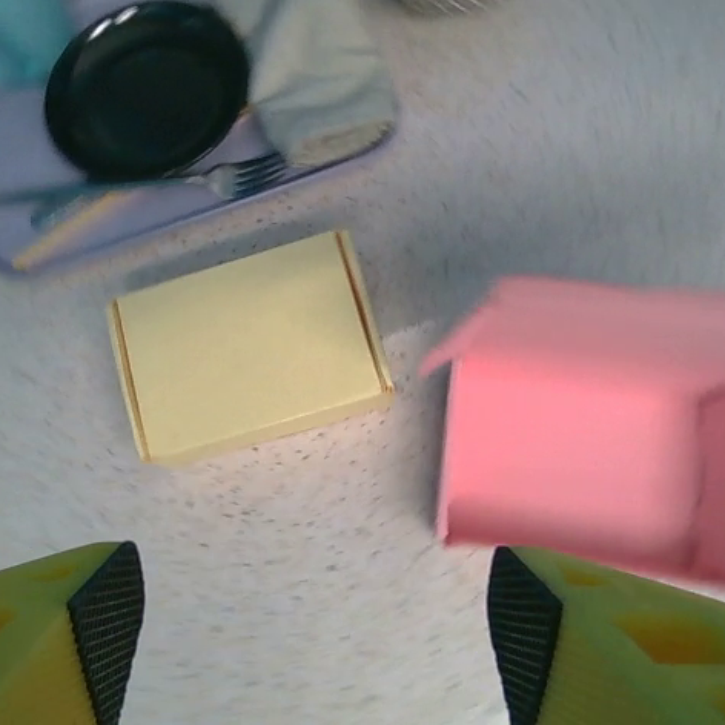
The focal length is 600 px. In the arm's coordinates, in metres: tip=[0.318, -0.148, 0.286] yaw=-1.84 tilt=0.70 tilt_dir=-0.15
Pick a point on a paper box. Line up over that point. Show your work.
Paper box: pixel (601, 441)
Where the gripper would land: (359, 512)
Offset right in the image ≈ 0.142 m
Offset up in the image ≈ 0.041 m
Image right, in the arm's axes = (cos(yaw), sin(yaw)) = (cos(-1.84), sin(-1.84)) = (-0.266, -0.964)
Image up, in the arm's axes = (-sin(yaw), cos(yaw)) = (0.964, -0.266)
Move = offset right · image right + offset up · image up = 0.142 · (-0.266, -0.964) + 0.041 · (0.964, -0.266) = (0.002, -0.148) m
New position = tip + move = (0.318, -0.148) + (0.002, -0.148) = (0.320, -0.296) m
Distance to move = √(0.002² + (-0.148)²) = 0.148 m
Lined up before moving (within 0.02 m)? 0.148 ≥ 0.02, so no
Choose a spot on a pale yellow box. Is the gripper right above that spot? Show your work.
Pale yellow box: pixel (252, 349)
Where the gripper would land: (359, 512)
Offset right in the image ≈ -0.060 m
Offset up in the image ≈ 0.092 m
Image right, in the arm's axes = (cos(yaw), sin(yaw)) = (cos(-1.84), sin(-1.84)) = (-0.266, -0.964)
Image up, in the arm's axes = (-sin(yaw), cos(yaw)) = (0.964, -0.266)
Move = offset right · image right + offset up · image up = -0.060 · (-0.266, -0.964) + 0.092 · (0.964, -0.266) = (0.105, 0.033) m
New position = tip + move = (0.318, -0.148) + (0.105, 0.033) = (0.423, -0.115) m
Distance to move = √(0.105² + 0.033²) = 0.110 m
Lined up (within 0.02 m)? 0.110 ≥ 0.02, so no
